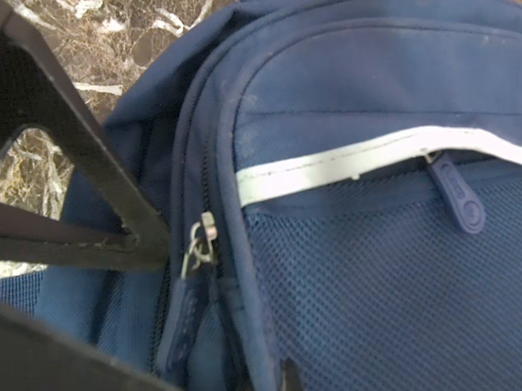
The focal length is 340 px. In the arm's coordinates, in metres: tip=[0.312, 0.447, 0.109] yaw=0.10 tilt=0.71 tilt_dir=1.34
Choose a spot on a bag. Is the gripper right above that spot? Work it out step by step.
Bag: at (421, 192)
Going straight down, the gripper lands at: (260, 356)
Gap right in the picture ≈ 0.063 m
Gap up in the picture ≈ 0.046 m
Picture right, in the arm's axes = (cos(yaw), sin(yaw)) = (cos(0.10), sin(0.10)) = (0.995, 0.100)
Picture up, in the arm's axes = (-sin(yaw), cos(yaw)) = (-0.100, 0.995)
Move = gap right × picture right + gap up × picture up = 0.063 × (0.995, 0.100) + 0.046 × (-0.100, 0.995) = (0.058, 0.052) m
New position = tip + move = (0.312, 0.447) + (0.058, 0.052) = (0.370, 0.499) m
Distance to move = √(0.058² + 0.052²) = 0.078 m
Lined up (within 0.02 m)? 0.078 ≥ 0.02, so no
